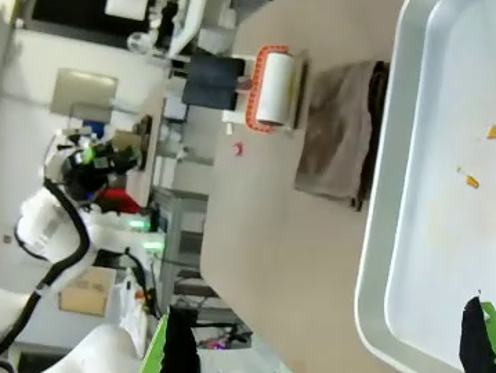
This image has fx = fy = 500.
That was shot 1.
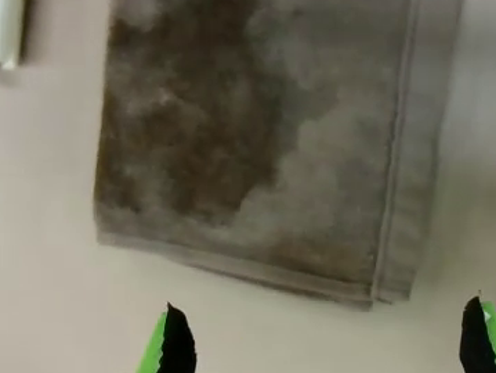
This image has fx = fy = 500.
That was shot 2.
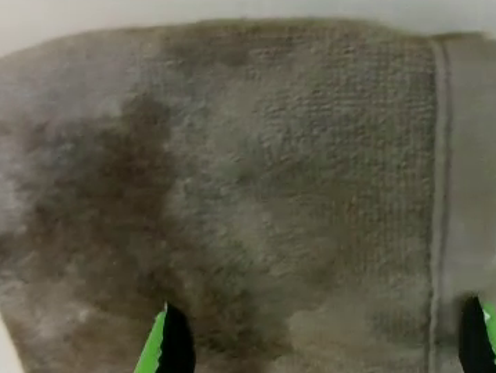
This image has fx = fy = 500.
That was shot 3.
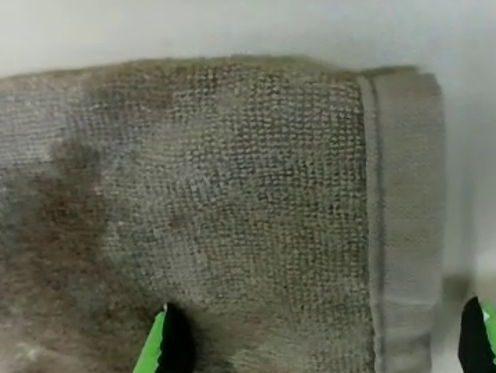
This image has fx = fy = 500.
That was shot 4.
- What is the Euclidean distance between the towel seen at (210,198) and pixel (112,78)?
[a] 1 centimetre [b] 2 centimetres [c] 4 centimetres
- [c] 4 centimetres
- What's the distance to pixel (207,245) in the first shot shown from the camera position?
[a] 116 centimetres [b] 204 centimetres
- [a] 116 centimetres
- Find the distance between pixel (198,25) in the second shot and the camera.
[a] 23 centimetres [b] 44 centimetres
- [a] 23 centimetres
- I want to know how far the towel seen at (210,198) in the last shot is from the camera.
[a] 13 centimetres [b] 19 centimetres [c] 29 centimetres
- [a] 13 centimetres
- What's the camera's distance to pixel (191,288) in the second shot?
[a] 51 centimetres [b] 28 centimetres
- [b] 28 centimetres
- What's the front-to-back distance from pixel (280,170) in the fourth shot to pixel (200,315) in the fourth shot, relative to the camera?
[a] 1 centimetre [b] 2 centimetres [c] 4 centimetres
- [b] 2 centimetres
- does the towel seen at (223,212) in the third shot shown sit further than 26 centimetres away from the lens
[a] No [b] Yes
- [a] No
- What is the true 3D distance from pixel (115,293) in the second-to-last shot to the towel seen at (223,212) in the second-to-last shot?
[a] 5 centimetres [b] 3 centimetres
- [a] 5 centimetres
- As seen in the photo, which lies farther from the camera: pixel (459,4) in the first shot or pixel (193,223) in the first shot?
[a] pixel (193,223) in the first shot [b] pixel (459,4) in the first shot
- [a] pixel (193,223) in the first shot
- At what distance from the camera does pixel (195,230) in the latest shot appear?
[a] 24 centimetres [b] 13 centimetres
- [b] 13 centimetres
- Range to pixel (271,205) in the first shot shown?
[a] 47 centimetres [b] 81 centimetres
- [b] 81 centimetres
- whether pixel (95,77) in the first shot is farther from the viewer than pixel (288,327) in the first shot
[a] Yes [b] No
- [a] Yes
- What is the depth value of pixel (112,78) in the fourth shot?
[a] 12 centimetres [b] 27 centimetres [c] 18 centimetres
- [a] 12 centimetres
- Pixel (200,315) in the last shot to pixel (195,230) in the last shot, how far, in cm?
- 3 centimetres
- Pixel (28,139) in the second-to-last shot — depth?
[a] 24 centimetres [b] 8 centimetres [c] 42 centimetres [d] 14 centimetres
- [d] 14 centimetres
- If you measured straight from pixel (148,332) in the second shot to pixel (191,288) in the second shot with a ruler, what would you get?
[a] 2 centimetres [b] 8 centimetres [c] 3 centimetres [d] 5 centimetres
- [d] 5 centimetres
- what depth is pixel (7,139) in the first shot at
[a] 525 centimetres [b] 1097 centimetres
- [a] 525 centimetres
